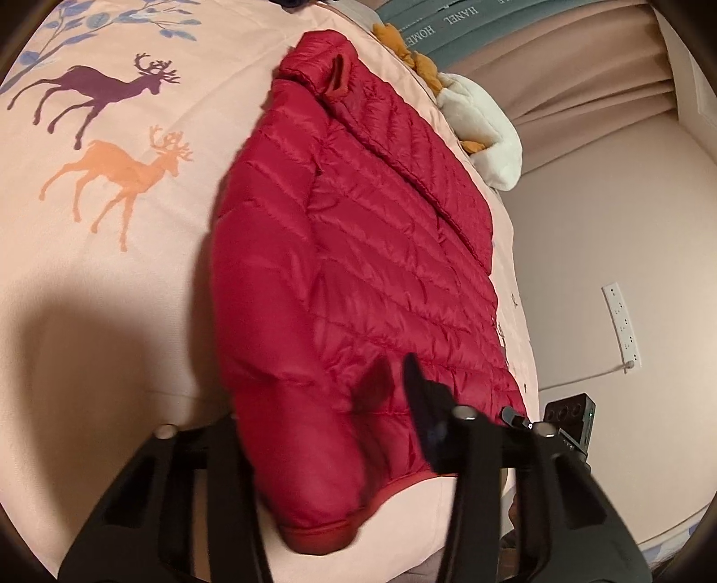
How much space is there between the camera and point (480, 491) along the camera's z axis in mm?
45

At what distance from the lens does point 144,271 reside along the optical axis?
8.7 cm

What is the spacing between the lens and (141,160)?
0.093m

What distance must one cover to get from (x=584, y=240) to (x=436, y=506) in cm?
147.9

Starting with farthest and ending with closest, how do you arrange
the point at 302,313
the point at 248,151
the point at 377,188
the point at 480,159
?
1. the point at 480,159
2. the point at 377,188
3. the point at 248,151
4. the point at 302,313

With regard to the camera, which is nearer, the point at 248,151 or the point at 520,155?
the point at 248,151

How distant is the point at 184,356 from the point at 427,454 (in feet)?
0.313

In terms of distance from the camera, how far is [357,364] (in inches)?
4.96

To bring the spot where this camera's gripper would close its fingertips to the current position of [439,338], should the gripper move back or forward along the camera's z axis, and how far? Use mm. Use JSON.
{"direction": "forward", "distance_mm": 54}

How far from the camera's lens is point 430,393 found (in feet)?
0.300

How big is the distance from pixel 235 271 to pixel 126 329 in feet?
0.168

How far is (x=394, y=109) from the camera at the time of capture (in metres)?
0.263

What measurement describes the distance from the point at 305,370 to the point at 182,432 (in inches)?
1.89

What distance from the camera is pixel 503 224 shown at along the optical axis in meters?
0.907

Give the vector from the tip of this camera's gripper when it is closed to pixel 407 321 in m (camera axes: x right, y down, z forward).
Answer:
(0.031, -0.016, 0.031)

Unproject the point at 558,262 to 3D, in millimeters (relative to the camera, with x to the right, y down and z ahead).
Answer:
(1038, -147, 1122)

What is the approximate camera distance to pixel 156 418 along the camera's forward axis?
0.240 ft

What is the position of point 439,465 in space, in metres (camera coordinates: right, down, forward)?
(0.026, 0.053, 0.068)

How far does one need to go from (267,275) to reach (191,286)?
4.3 cm

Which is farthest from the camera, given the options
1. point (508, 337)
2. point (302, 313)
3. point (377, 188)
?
point (508, 337)

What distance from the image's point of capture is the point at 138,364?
7.5cm

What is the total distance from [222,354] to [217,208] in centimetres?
8.2

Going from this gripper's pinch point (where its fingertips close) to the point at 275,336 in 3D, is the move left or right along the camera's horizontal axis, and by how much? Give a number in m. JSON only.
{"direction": "left", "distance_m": 0.024}

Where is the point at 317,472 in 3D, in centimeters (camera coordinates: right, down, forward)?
(-1.0, 4.8, 6.1)

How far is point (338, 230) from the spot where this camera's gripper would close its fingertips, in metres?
0.076

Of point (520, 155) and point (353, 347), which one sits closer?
point (353, 347)
